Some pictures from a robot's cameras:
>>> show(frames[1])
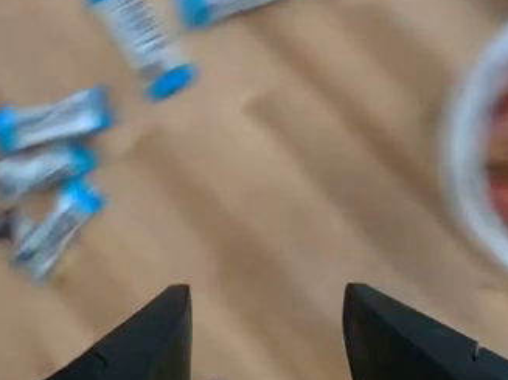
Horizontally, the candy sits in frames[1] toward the left.
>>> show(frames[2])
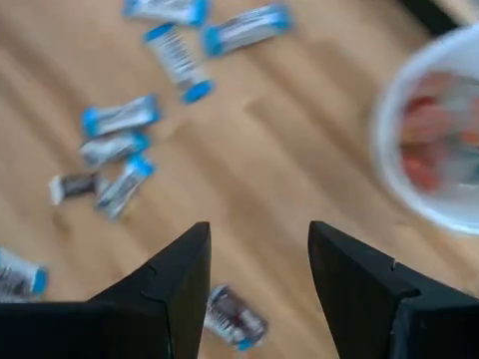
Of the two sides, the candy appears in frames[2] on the left.
